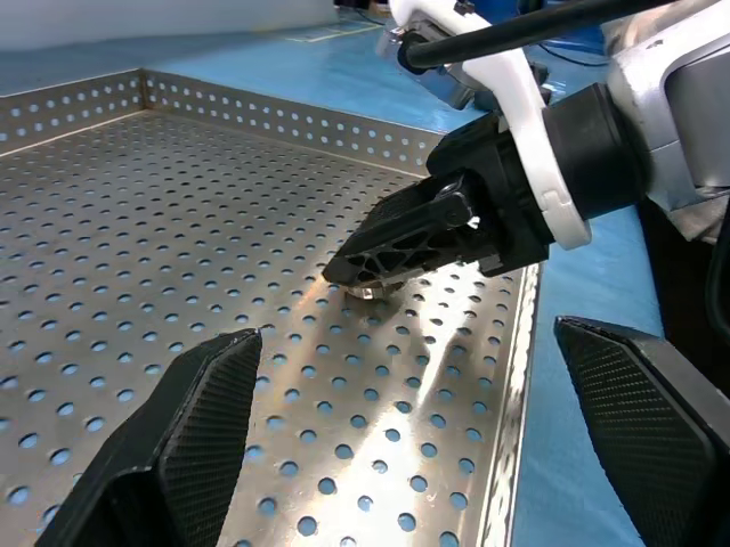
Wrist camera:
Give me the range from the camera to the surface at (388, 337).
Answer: approx. 214 mm
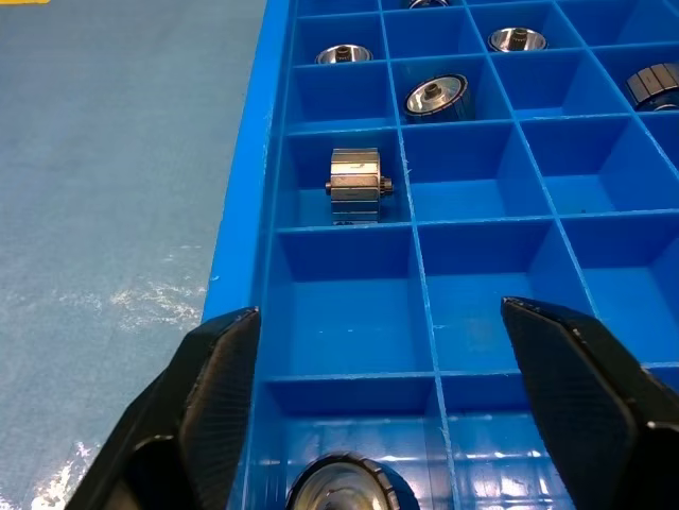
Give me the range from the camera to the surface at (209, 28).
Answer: approx. 344 mm
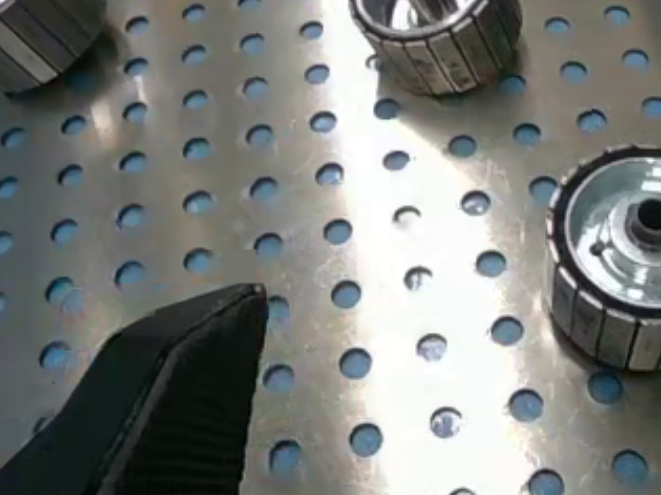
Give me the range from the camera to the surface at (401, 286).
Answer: approx. 172 mm
